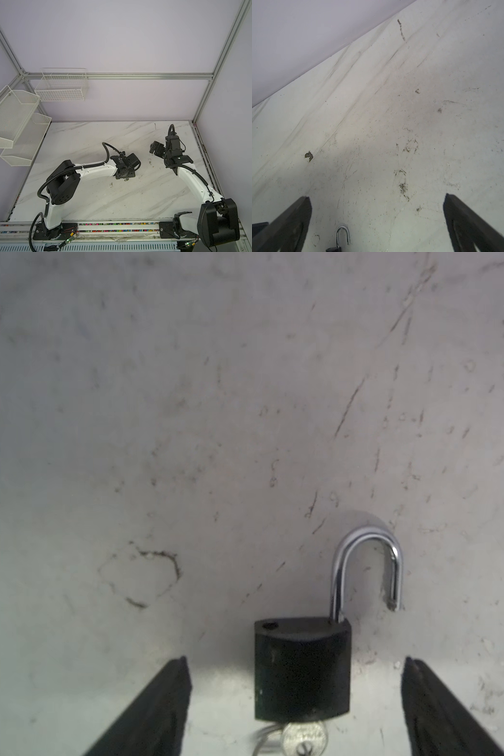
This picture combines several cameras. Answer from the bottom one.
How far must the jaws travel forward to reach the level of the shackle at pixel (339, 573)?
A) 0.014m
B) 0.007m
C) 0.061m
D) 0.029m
D
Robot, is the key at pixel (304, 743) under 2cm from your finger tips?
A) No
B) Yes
A
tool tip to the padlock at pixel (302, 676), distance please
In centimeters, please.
0.2cm
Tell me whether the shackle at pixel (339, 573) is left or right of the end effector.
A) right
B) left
A
